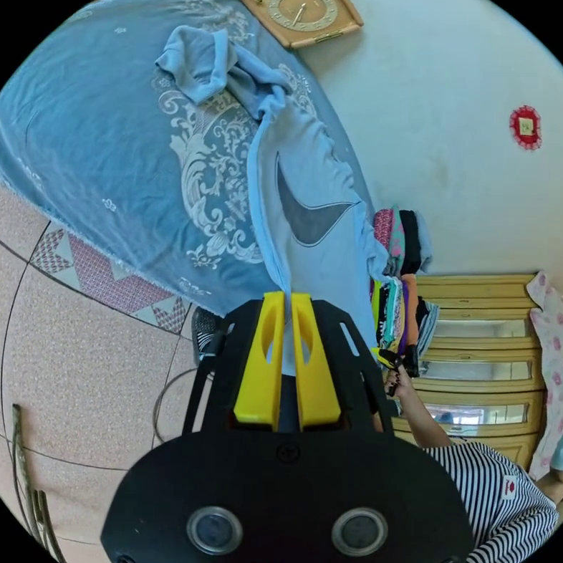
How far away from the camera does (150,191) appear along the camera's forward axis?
25.5cm

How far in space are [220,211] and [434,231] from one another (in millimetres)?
1955

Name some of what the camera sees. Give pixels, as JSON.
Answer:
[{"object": "shirt", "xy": [306, 201]}, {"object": "bed", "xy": [85, 145]}]

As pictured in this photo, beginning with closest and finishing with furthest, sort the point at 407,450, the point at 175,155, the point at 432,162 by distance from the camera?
the point at 407,450 → the point at 175,155 → the point at 432,162

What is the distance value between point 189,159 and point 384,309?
1189 millimetres

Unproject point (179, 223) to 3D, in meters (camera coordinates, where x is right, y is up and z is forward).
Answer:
(-0.166, 0.097, 0.301)

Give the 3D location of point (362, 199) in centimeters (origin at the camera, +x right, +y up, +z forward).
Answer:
(52.6, 54.7, 121.0)

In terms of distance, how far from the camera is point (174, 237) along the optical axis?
0.31m

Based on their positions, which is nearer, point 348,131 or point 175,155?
point 175,155

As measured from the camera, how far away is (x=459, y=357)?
148.1cm

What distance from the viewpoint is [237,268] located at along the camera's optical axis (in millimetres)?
403

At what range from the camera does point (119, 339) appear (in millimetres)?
691

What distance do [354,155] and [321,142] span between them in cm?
57.1

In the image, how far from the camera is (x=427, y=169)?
107.0 cm

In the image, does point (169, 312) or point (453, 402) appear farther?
point (453, 402)

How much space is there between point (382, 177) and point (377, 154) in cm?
19.8

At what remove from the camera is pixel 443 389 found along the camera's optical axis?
4.723ft

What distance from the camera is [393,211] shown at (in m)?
1.34
